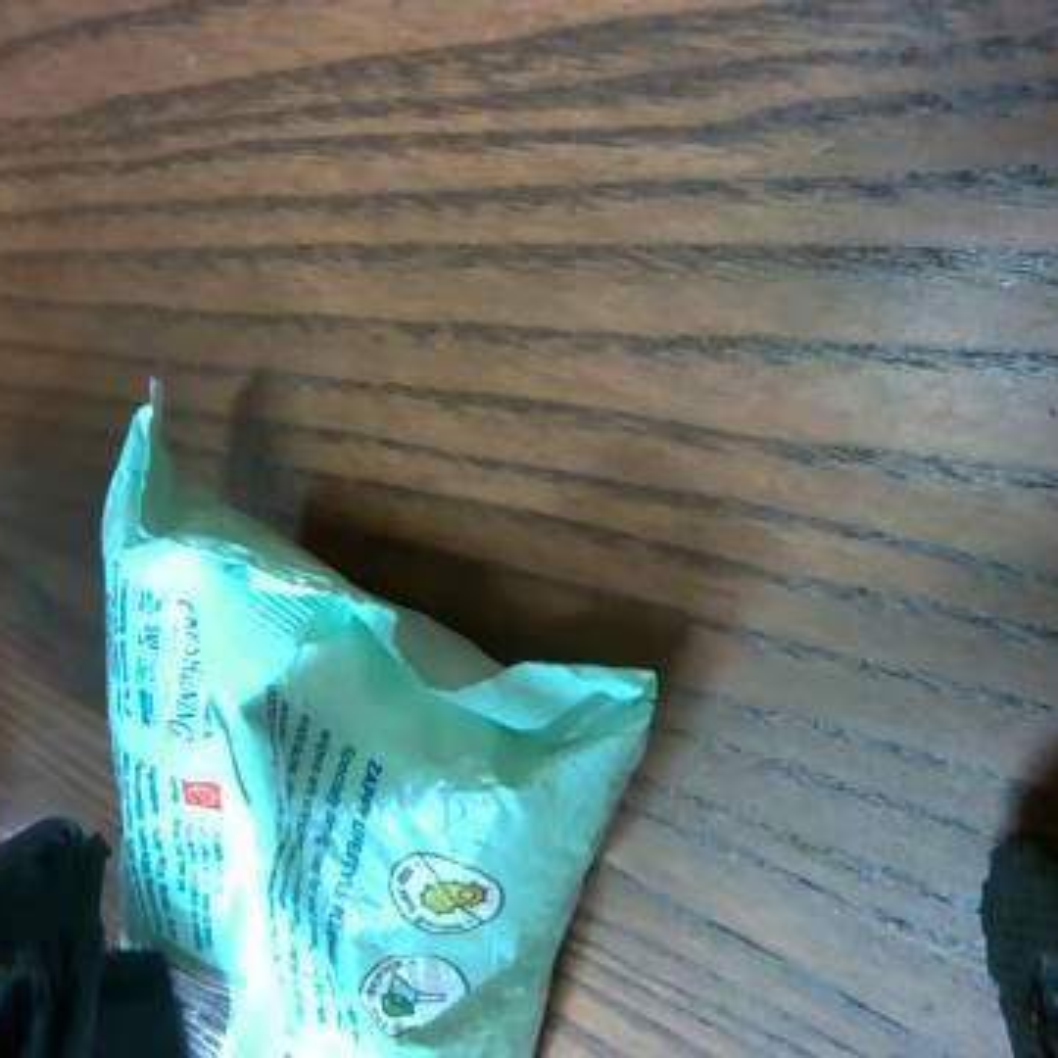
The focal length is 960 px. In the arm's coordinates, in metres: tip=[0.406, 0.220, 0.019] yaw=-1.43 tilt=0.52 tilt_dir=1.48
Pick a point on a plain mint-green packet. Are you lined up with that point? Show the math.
Plain mint-green packet: at (371, 780)
Spot straight below the gripper: (597, 839)
Gap right in the picture ≈ -0.021 m
Gap up in the picture ≈ 0.007 m
Picture right, in the arm's axes = (cos(yaw), sin(yaw)) = (cos(-1.43), sin(-1.43)) = (0.140, -0.990)
Picture up, in the arm's axes = (-sin(yaw), cos(yaw)) = (0.990, 0.140)
Move = gap right × picture right + gap up × picture up = -0.021 × (0.140, -0.990) + 0.007 × (0.990, 0.140) = (0.004, 0.022) m
New position = tip + move = (0.406, 0.220) + (0.004, 0.022) = (0.410, 0.242) m
Distance to move = √(0.004² + 0.022²) = 0.022 m
Lined up (within 0.02 m)? 0.022 ≥ 0.02, so no
